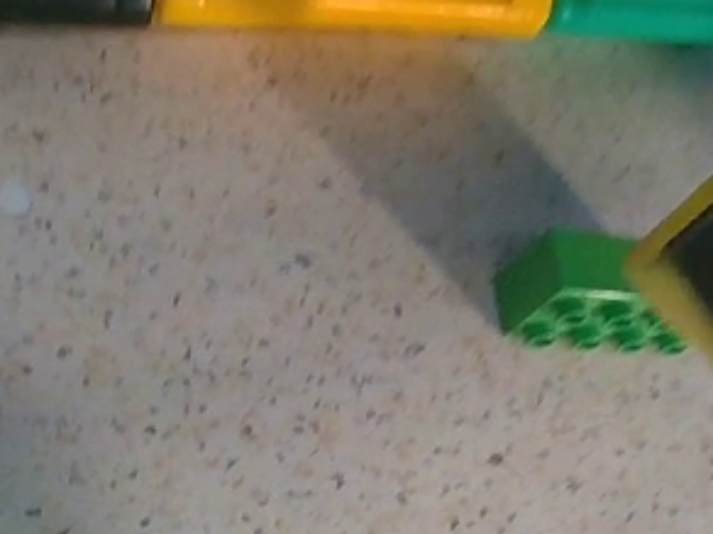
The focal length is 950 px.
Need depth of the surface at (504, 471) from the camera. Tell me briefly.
Roughly 25.1 cm.
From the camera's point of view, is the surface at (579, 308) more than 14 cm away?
yes
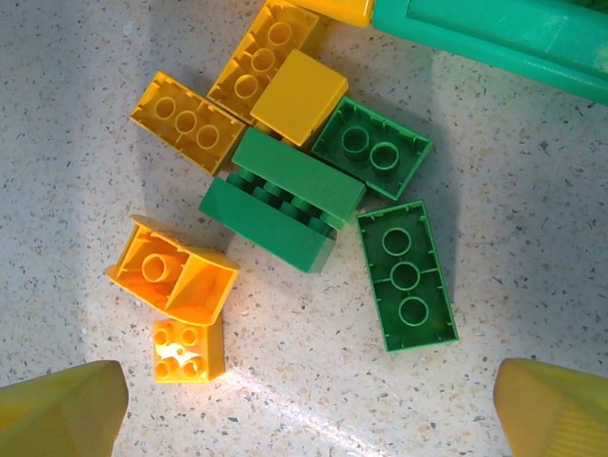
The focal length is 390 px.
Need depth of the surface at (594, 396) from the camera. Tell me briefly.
Roughly 7.0 cm.
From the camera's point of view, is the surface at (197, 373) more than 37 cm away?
no
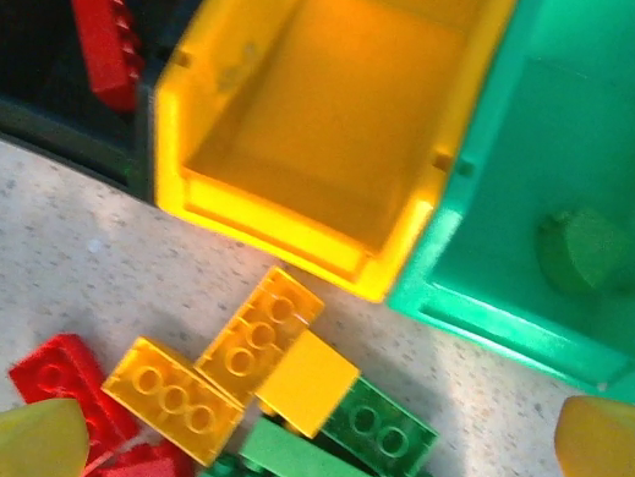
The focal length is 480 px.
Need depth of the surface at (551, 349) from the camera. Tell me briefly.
Roughly 21.3 cm.
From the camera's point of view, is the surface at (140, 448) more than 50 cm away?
no
